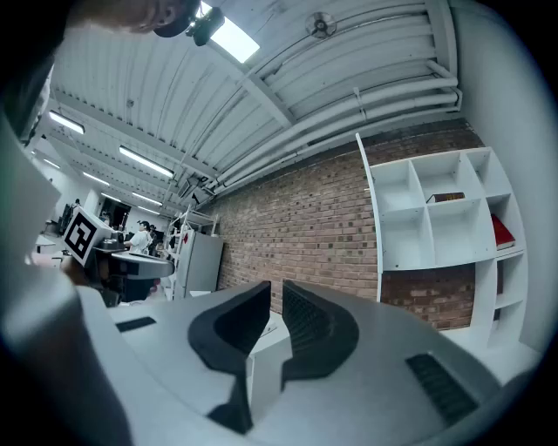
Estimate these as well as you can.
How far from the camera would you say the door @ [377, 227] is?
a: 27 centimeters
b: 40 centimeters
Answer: b
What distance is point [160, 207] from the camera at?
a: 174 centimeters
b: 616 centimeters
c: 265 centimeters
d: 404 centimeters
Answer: d
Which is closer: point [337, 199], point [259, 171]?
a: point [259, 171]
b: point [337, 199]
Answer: b
